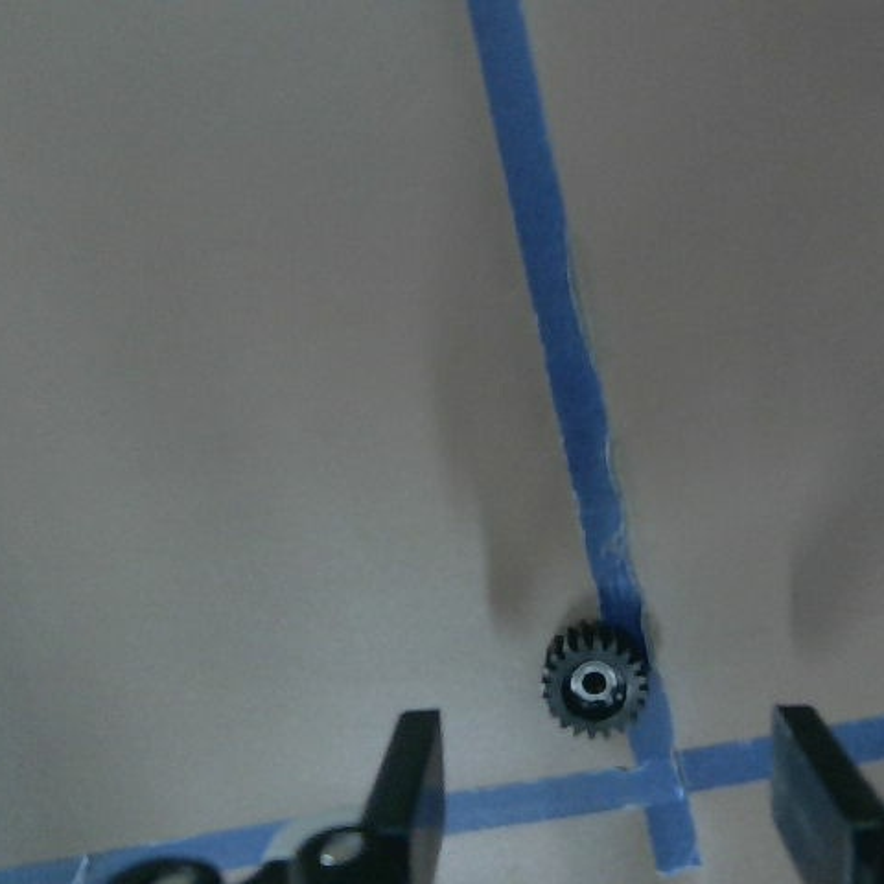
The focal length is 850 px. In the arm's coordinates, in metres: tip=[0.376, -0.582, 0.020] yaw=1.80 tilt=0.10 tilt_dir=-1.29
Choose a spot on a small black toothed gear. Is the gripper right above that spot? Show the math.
Small black toothed gear: at (597, 671)
Spot straight below the gripper: (608, 723)
Offset right in the picture ≈ -0.001 m
Offset up in the picture ≈ 0.012 m
Picture right, in the arm's axes = (cos(yaw), sin(yaw)) = (cos(1.80), sin(1.80)) = (-0.227, 0.974)
Picture up, in the arm's axes = (-sin(yaw), cos(yaw)) = (-0.974, -0.227)
Move = offset right × picture right + offset up × picture up = -0.001 × (-0.227, 0.974) + 0.012 × (-0.974, -0.227) = (-0.011, -0.004) m
Goal = tip + move = (0.376, -0.582) + (-0.011, -0.004) = (0.365, -0.586) m
Length of the move = √((-0.011)² + (-0.004)²) = 0.012 m
Lined up (within 0.02 m)? 0.012 < 0.02, so yes
